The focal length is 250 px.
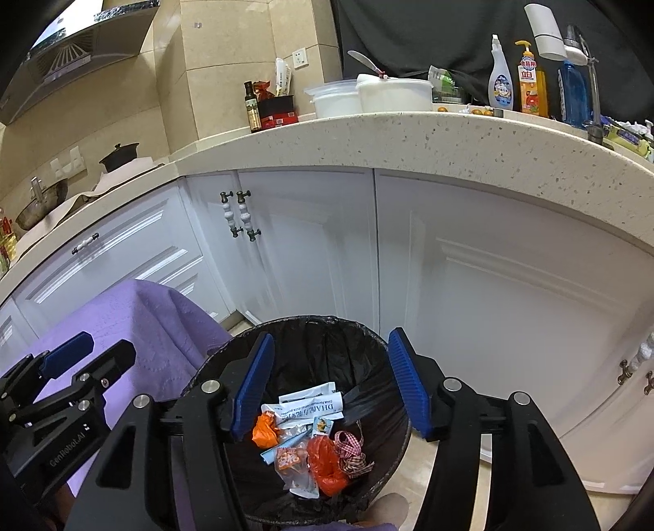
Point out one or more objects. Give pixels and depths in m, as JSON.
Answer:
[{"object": "speckled countertop", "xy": [409, 135], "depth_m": 0.200}, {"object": "black liner", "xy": [311, 327], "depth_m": 0.349}, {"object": "purple cloth", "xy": [135, 319], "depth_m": 0.294}, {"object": "light blue sachet", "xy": [270, 454], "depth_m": 0.277}, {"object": "red checked ribbon", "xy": [352, 449], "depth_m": 0.270}]

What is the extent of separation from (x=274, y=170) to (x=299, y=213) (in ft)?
0.291

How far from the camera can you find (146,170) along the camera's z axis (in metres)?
0.678

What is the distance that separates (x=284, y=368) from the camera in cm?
38.1

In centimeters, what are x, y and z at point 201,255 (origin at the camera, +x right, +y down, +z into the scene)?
(-50.1, -7.4, 88.9)

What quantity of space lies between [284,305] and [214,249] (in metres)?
0.392

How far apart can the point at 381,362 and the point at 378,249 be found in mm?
155

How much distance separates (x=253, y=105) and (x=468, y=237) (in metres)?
0.931

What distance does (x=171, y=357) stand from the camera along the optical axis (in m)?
0.330

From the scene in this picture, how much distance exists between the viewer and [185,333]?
46.4 cm

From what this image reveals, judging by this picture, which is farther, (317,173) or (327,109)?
(327,109)

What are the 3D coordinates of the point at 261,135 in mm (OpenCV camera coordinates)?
(-104, -213, 331)

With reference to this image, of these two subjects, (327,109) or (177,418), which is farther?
(327,109)

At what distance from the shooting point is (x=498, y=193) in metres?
0.190

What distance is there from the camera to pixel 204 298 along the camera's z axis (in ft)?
3.113

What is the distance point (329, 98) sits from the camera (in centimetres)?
58.0

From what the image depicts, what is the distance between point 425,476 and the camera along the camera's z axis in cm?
51.5

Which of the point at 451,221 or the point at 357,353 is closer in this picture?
the point at 451,221
